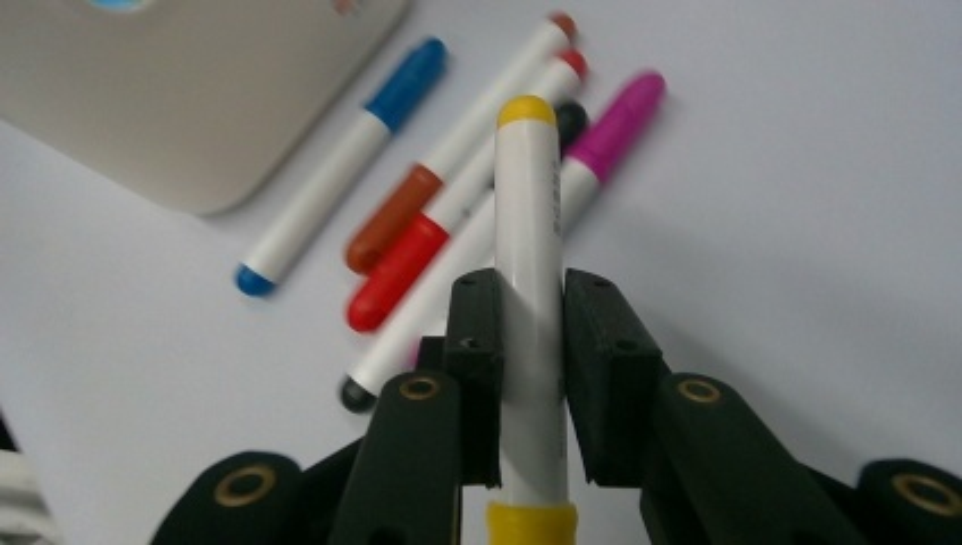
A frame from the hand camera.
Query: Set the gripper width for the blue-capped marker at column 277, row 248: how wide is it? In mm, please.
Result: I'd estimate 15 millimeters.
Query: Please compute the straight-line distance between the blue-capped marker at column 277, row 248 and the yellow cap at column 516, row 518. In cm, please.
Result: 15.3 centimeters
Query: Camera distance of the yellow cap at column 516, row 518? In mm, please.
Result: It's roughly 84 millimeters from the lens.
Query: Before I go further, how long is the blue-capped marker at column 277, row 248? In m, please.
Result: 0.135 meters end to end.
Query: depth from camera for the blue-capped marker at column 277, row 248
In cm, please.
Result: It's roughly 19.8 centimeters from the lens.
